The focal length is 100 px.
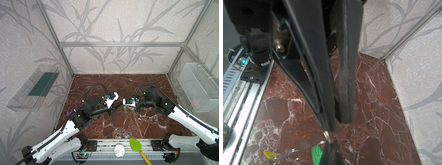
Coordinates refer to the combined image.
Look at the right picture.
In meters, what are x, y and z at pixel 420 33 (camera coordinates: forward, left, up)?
(0.630, -0.526, 0.272)

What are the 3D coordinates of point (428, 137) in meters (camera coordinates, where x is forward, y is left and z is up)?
(0.498, -0.468, -0.250)

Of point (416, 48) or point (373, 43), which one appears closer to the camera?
point (416, 48)

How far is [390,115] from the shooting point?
53.9 centimetres

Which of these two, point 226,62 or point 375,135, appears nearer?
point 226,62

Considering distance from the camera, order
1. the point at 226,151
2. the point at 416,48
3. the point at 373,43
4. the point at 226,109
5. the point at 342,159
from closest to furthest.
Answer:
the point at 342,159 < the point at 226,151 < the point at 226,109 < the point at 416,48 < the point at 373,43

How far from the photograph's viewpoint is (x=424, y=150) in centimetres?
49.9

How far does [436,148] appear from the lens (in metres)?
0.463

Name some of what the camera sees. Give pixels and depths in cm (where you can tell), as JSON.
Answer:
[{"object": "green tag", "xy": [316, 152], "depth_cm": 32.7}, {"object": "yellow tag", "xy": [269, 154], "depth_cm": 28.1}, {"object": "small split ring", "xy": [326, 135]}]

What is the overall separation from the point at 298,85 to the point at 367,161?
0.441 meters

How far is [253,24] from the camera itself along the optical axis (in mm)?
74

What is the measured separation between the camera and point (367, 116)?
480 millimetres

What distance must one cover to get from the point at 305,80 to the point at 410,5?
29.62 inches

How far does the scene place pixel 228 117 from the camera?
11.33 inches

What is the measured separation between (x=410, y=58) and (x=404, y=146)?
481 mm

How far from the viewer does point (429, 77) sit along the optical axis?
546 mm

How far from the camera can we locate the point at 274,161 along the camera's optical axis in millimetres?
280

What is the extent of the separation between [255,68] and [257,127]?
20.2 cm
